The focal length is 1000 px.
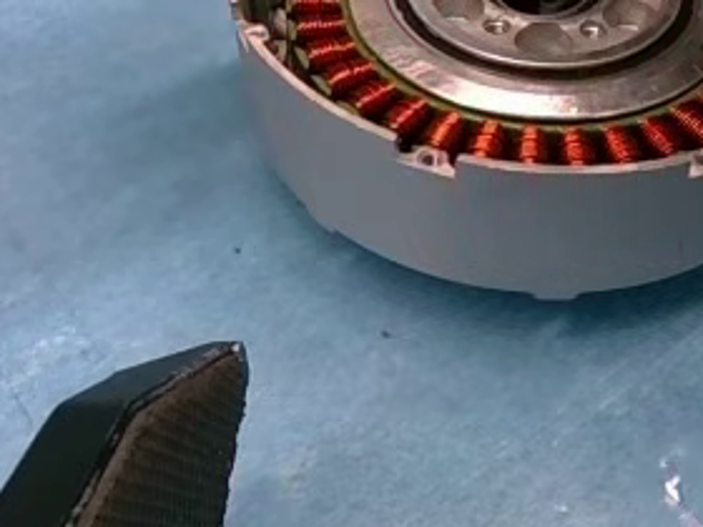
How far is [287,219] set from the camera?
0.513ft

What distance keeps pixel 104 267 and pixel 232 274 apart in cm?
1.9

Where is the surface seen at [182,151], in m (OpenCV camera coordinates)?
(-0.027, -0.019, 0.167)

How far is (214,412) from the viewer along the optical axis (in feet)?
0.326

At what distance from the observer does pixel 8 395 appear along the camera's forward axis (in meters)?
0.139

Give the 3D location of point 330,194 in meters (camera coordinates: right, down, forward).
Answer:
(-0.003, -0.009, 0.134)

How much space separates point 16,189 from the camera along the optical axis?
16.3cm

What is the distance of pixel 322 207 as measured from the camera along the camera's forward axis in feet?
0.451

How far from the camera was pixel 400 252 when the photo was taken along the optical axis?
13.2 cm

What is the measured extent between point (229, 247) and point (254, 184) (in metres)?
0.014

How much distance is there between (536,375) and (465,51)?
45 mm

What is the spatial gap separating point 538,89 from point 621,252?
0.024 m

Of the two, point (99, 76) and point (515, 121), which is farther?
point (99, 76)

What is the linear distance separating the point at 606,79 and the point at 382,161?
0.109 feet

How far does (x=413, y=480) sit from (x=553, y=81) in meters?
0.055

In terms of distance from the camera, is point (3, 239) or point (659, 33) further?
point (3, 239)

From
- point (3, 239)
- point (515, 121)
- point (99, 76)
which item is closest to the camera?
point (515, 121)

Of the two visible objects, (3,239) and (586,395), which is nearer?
(586,395)

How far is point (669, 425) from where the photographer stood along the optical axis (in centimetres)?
12.7

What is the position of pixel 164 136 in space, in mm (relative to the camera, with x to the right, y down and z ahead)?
(-31, -21, 169)

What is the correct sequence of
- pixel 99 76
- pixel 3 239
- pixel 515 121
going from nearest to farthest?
pixel 515 121 → pixel 3 239 → pixel 99 76

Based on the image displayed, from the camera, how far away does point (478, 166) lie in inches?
4.45

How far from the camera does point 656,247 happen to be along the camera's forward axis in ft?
0.405
